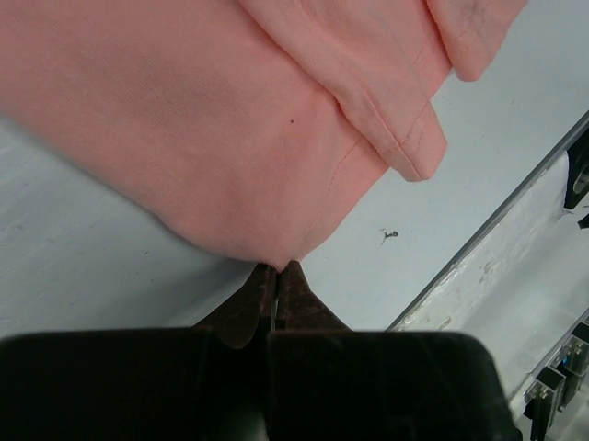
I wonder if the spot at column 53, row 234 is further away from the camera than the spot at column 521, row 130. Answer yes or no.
No.

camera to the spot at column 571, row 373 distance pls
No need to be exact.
Approximately 64 centimeters.

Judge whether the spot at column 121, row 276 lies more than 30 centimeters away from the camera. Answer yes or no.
No.

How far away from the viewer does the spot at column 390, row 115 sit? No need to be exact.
Approximately 14 centimeters.

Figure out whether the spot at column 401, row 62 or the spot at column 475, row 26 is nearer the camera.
The spot at column 401, row 62.

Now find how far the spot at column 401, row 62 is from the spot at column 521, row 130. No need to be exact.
Approximately 15 centimeters.

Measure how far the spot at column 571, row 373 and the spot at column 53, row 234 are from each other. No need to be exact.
Approximately 82 centimeters.

